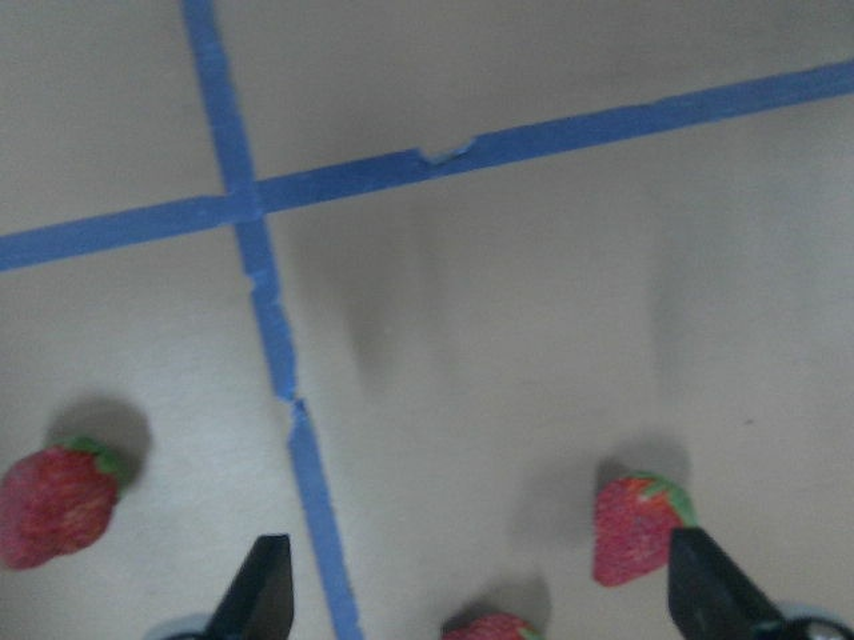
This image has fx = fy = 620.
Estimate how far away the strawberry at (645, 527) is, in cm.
18.8
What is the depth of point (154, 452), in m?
0.196
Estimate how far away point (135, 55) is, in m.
0.173
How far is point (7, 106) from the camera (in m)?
0.173
